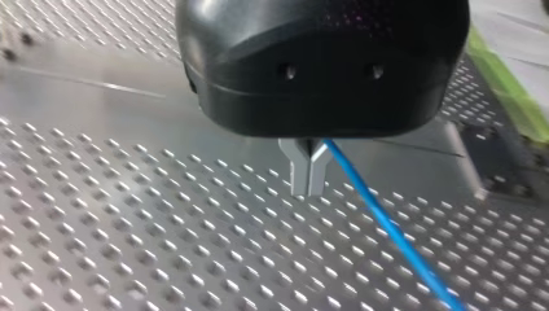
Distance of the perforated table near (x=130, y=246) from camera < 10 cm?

no

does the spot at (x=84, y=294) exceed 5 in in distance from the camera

yes

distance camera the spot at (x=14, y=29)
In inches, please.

It's 14.9 in away.

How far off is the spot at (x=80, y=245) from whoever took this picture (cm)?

The spot at (x=80, y=245) sits about 22.9 cm away.

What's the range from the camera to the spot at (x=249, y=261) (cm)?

Estimated at 24.2 cm.

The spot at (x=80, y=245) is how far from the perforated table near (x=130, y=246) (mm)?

Straight line: 27 mm.

